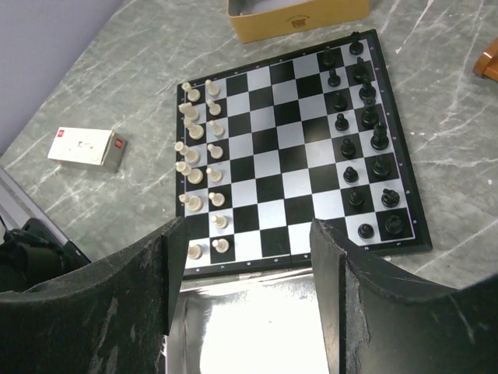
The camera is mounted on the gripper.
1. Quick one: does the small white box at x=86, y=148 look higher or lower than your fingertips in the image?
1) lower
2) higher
2
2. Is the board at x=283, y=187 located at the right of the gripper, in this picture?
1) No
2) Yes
2
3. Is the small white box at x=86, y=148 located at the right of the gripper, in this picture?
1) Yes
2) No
2
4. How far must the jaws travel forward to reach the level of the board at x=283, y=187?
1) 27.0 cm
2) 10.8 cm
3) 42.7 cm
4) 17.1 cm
4
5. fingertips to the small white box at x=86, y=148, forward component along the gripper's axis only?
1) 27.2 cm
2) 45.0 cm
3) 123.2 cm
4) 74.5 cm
1
